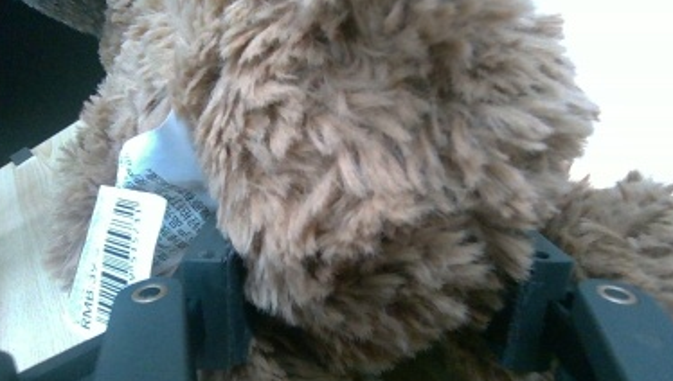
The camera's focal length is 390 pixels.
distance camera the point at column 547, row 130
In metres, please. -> The point at column 547, row 130 has a depth from the camera of 0.069m.
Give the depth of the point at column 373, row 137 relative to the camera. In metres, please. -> Seen from the camera, the point at column 373, row 137 lies at a depth of 0.068m.
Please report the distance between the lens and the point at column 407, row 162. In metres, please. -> The depth of the point at column 407, row 162 is 0.066m.
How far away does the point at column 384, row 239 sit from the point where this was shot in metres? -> In camera coordinates, the point at column 384, row 239 has a depth of 0.068m.
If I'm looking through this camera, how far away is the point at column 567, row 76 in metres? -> Seen from the camera, the point at column 567, row 76 lies at a depth of 0.073m.
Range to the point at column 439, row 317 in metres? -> The photo places the point at column 439, row 317 at a depth of 0.073m.
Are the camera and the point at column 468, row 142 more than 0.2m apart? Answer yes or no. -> no
